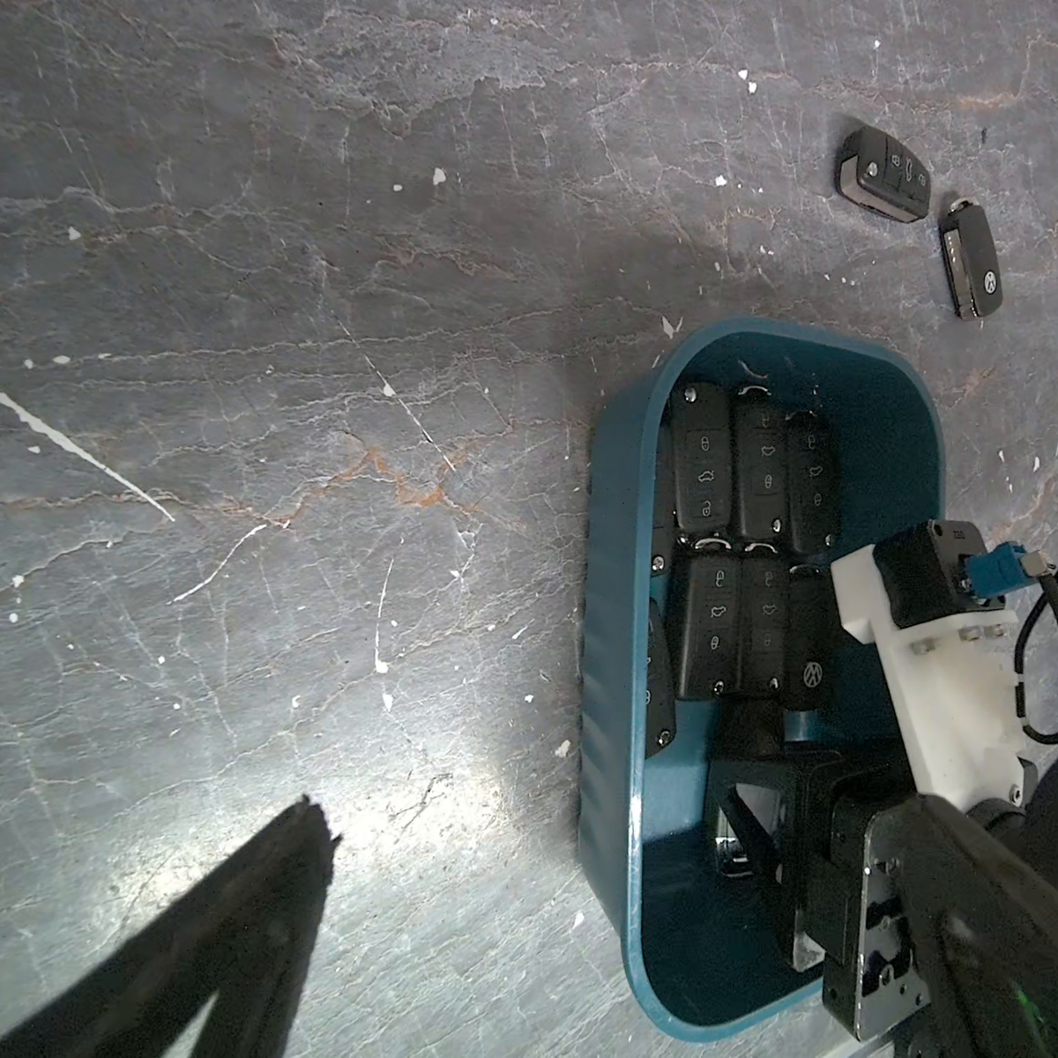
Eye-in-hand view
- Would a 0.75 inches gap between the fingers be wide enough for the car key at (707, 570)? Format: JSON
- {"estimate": false}
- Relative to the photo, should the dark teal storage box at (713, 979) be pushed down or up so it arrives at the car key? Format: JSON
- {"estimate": "up"}
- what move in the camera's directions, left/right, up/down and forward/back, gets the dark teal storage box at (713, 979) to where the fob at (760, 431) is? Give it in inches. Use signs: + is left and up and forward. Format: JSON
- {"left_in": -1.1, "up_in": 8.2, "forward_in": 1.7}
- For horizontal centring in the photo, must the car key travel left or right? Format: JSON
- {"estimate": "left"}
